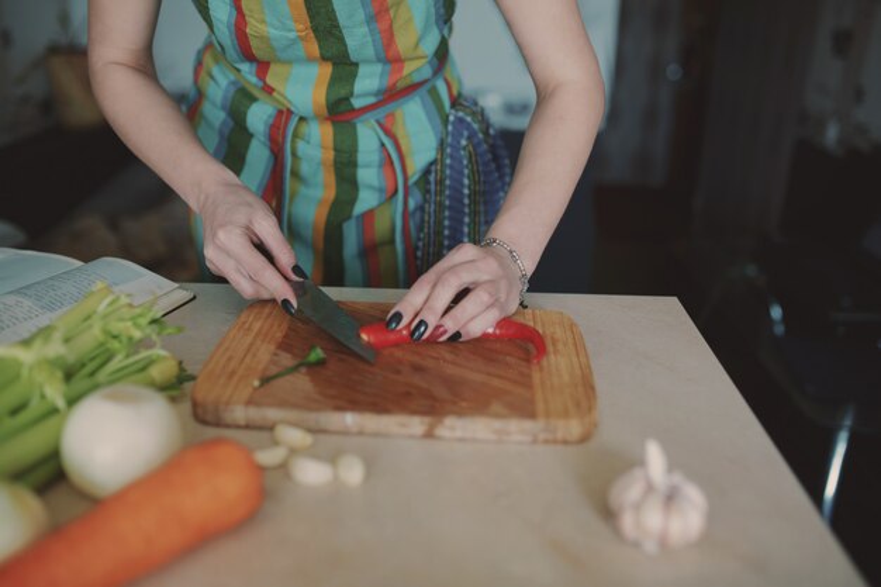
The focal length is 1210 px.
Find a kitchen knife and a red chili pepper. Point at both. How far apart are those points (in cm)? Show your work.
Kitchen knife: pixel (330, 317), depth: about 102.0 cm
Red chili pepper: pixel (494, 332), depth: about 103.4 cm
Difference across the image: about 14.0 cm
Depth difference = 103.4 - 102.0 = 1.4 cm
Total distance = sqrt(difference across the image^2 + depth difference^2) = sqrt(14.0^2 + 1.4^2) = 14.1 cm
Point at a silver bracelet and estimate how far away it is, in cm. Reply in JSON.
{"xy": [515, 262], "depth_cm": 107.1}
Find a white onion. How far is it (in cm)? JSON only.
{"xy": [118, 438], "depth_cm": 81.3}
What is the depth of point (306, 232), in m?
1.33
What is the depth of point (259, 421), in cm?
92.7
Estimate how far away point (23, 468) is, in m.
0.84
